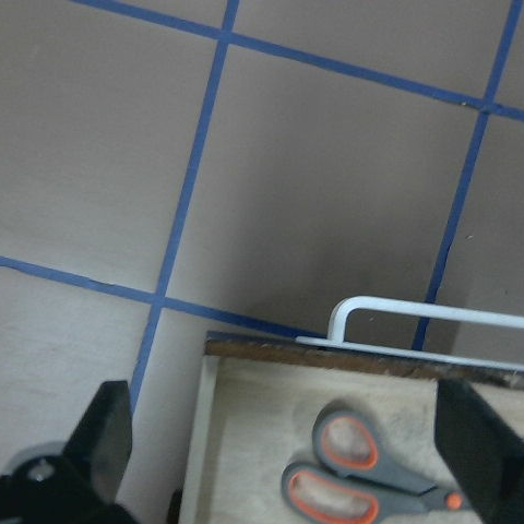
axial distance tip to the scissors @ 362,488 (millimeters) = 162
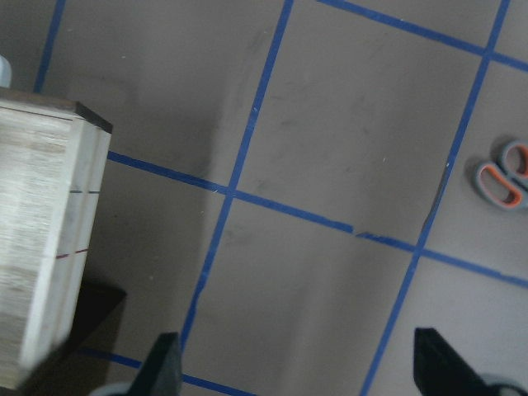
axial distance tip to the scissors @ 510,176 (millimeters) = 299
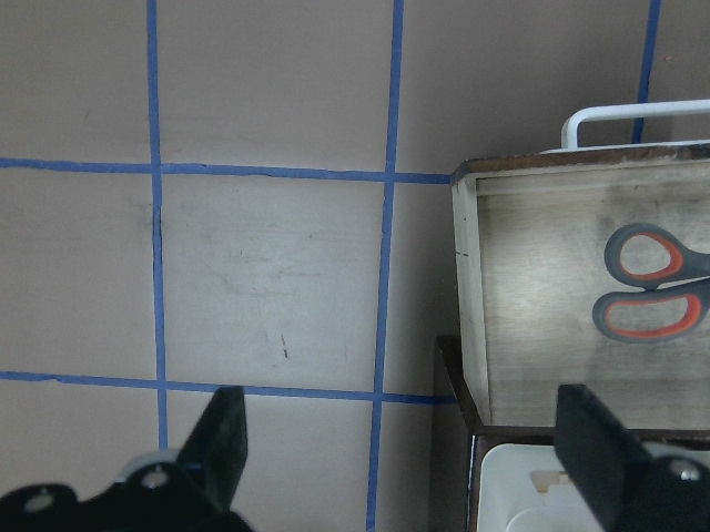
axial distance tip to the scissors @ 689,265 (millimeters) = 263
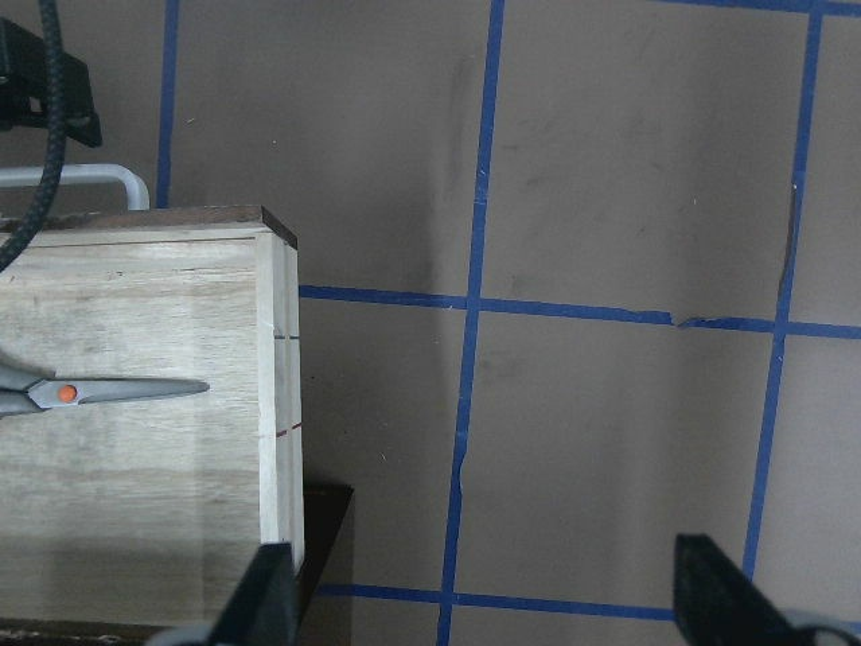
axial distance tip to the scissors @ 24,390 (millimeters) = 207
